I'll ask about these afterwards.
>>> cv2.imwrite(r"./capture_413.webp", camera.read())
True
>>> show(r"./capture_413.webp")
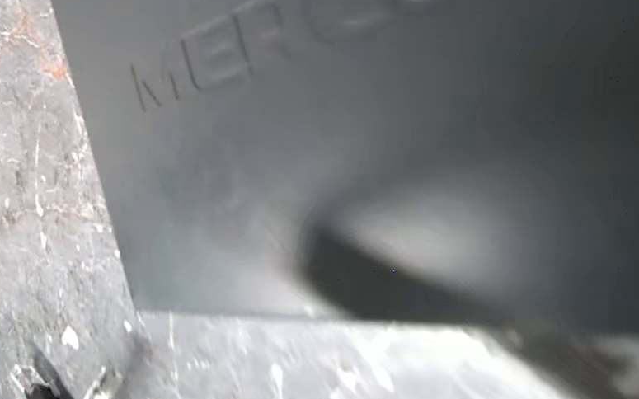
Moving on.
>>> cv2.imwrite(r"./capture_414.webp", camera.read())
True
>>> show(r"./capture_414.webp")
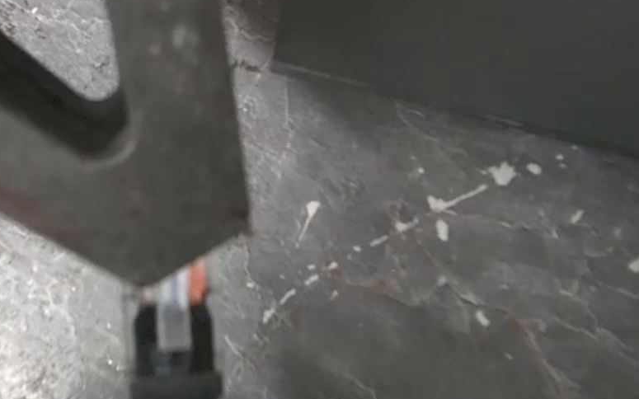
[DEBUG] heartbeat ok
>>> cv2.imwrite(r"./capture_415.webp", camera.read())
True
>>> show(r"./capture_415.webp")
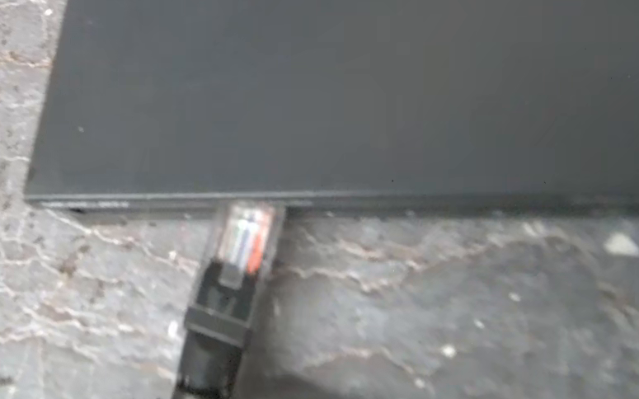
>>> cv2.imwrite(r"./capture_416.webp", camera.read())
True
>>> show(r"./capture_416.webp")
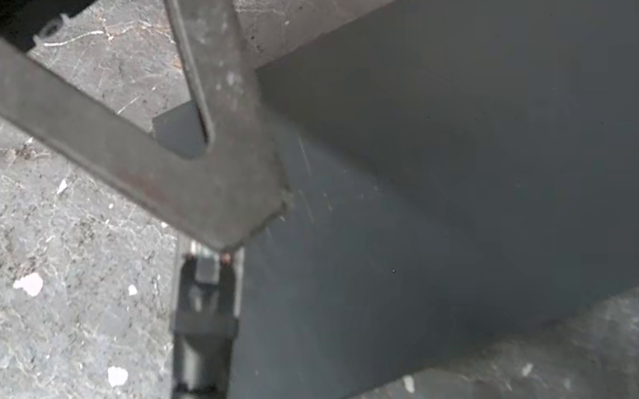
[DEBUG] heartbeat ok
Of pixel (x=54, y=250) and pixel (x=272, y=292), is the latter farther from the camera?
no

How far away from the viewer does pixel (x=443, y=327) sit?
about 16.2 centimetres

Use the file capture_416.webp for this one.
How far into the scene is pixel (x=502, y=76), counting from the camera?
about 18.1 centimetres

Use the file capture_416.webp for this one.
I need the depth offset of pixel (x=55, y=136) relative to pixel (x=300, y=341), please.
about -9.1 centimetres

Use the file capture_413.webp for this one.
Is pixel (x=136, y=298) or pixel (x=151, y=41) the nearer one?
pixel (x=151, y=41)

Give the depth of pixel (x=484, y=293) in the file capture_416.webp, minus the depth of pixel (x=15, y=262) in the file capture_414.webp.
3.1 centimetres

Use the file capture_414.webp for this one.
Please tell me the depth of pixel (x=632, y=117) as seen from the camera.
about 12.9 centimetres

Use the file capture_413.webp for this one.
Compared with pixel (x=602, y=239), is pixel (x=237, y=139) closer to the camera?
no

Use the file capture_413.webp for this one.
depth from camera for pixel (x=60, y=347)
about 22.6 centimetres

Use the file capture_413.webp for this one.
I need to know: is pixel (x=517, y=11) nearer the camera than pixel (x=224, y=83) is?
yes

